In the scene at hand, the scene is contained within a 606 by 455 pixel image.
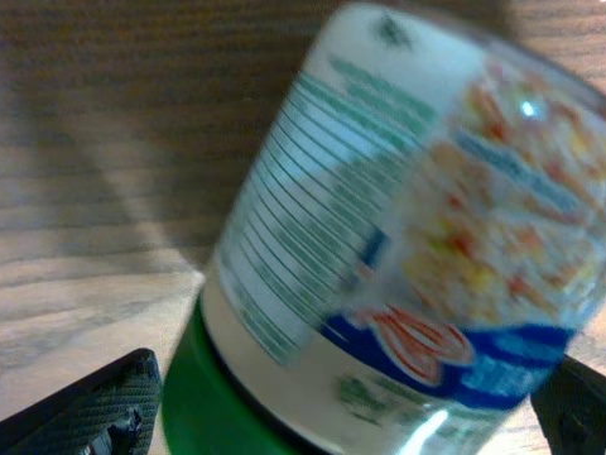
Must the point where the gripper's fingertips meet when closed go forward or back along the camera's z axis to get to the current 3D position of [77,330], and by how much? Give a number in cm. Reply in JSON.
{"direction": "forward", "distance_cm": 3.0}

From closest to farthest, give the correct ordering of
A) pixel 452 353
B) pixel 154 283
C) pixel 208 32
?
pixel 452 353, pixel 208 32, pixel 154 283

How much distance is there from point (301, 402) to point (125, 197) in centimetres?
6.9

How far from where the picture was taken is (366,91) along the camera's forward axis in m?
0.073

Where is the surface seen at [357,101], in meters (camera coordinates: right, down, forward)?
(0.010, -0.023, 0.073)

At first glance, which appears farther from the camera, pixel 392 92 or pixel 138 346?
pixel 138 346

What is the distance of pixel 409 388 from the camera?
0.071 meters

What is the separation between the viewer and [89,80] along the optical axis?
0.324 feet

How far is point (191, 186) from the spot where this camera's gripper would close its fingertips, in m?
0.060

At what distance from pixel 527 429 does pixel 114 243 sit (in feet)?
0.544

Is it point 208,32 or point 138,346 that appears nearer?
point 208,32

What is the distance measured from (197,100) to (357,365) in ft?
0.236

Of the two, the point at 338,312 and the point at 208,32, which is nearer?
the point at 338,312

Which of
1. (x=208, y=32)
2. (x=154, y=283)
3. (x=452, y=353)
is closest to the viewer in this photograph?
(x=452, y=353)

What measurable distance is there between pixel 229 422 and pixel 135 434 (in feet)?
0.080

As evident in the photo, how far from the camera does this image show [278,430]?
0.078 metres

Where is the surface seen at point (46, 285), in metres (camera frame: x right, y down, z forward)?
(-0.070, 0.016, 0.119)

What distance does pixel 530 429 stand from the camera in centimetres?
15.7

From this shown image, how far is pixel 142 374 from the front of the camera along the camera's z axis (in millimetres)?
93

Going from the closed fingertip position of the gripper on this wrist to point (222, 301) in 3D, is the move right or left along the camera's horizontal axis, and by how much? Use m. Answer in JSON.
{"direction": "left", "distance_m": 0.025}

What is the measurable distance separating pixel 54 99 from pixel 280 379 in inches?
3.22

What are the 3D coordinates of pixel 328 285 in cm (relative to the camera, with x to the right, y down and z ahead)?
(0.5, 1.0, 7.3)

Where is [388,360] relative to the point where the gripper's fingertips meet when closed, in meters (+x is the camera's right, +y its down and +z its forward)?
(0.006, -0.010, -0.024)

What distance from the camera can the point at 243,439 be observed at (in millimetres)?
80

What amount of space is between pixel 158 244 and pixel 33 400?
6.8cm

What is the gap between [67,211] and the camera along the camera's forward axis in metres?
0.111

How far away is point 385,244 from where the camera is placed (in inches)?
2.78
